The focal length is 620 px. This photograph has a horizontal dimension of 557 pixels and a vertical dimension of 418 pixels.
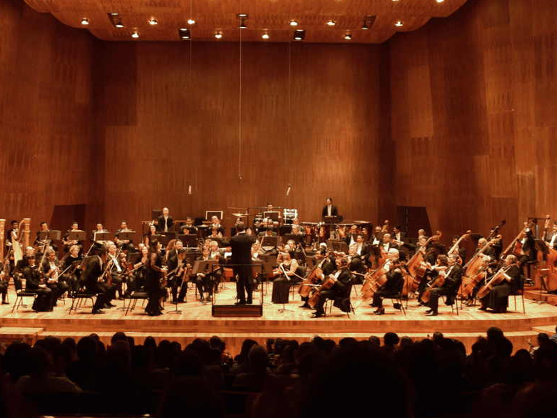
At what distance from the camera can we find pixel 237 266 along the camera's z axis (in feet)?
33.3

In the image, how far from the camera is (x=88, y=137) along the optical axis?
1858cm

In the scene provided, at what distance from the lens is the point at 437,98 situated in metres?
16.5

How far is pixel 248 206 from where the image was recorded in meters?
19.4

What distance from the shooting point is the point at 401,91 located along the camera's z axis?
60.1 ft

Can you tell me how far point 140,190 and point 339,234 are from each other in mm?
7173

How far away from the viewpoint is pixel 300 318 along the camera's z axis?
32.6 feet

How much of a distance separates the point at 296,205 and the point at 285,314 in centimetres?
907

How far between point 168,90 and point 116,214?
4.12m

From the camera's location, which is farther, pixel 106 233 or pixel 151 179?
pixel 151 179

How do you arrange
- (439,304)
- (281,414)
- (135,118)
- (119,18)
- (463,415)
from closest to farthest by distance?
1. (281,414)
2. (463,415)
3. (439,304)
4. (119,18)
5. (135,118)

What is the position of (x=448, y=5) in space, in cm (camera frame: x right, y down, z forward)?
(409, -488, 1481)

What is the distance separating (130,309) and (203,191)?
8.82 metres

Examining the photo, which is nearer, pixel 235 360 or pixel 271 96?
pixel 235 360

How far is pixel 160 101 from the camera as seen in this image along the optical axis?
1886 centimetres

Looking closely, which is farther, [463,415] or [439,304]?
[439,304]

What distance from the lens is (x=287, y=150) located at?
19.2 m

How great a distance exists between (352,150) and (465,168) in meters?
4.63

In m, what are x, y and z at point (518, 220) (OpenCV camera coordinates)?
(5.19, 0.25, 13.35)

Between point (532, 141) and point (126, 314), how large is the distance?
883cm

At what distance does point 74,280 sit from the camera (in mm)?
10475

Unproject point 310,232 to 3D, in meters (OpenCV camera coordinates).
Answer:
(0.85, 0.62, 16.11)

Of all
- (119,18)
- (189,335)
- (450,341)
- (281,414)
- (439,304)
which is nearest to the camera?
(281,414)
